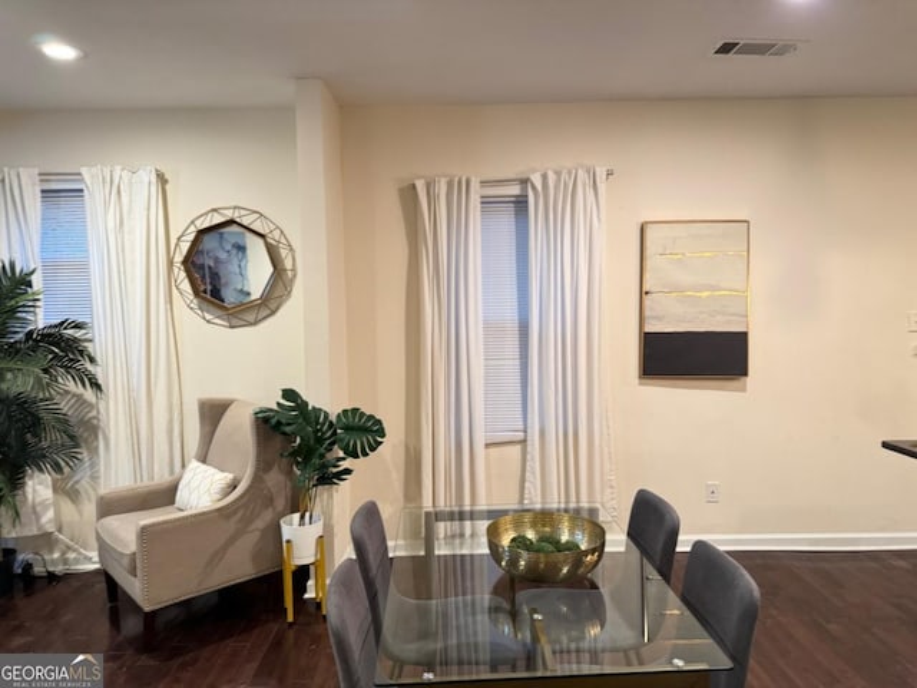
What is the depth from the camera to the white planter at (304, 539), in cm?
280.5
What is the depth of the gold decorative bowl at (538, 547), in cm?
189.9
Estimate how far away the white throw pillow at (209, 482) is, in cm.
295.3
